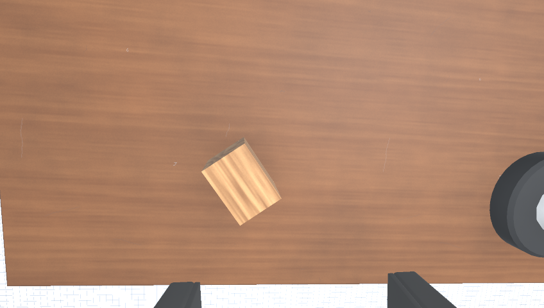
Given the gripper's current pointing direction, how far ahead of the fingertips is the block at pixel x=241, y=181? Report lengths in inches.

3.5 inches ahead.

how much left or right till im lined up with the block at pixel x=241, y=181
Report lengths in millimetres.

Looks like 25 millimetres left.

